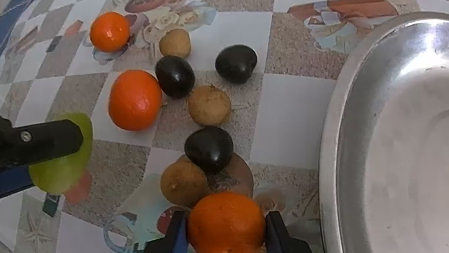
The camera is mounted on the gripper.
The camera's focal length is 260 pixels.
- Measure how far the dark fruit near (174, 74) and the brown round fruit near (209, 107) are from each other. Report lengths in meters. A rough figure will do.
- Roughly 0.04 m
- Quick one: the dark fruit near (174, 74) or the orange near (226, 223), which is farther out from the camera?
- The dark fruit
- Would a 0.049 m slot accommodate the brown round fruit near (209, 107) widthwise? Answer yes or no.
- Yes
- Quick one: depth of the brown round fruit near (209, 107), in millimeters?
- Roughly 144 mm
